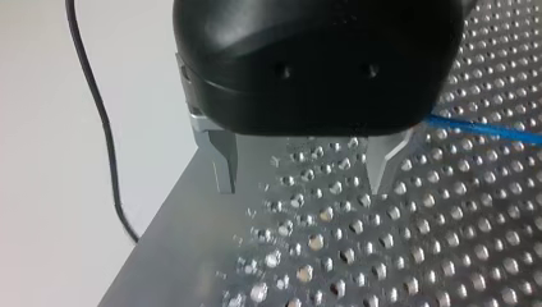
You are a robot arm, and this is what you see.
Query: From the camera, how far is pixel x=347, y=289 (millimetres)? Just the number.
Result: 223
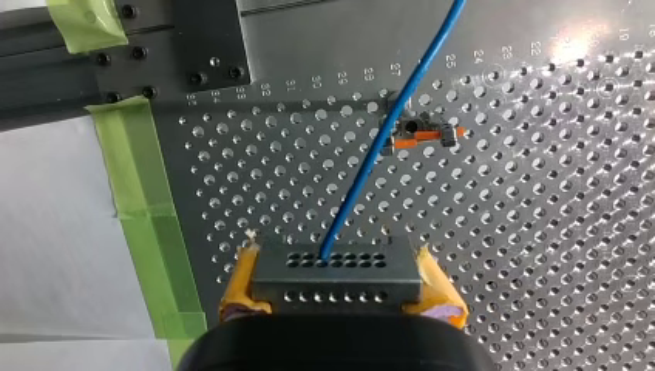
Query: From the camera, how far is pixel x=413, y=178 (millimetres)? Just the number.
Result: 369
